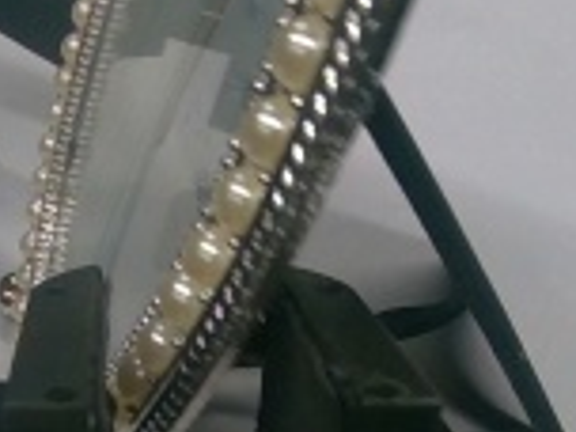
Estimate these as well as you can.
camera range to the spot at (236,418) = 189 mm
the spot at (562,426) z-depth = 196 mm
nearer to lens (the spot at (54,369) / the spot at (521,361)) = the spot at (54,369)
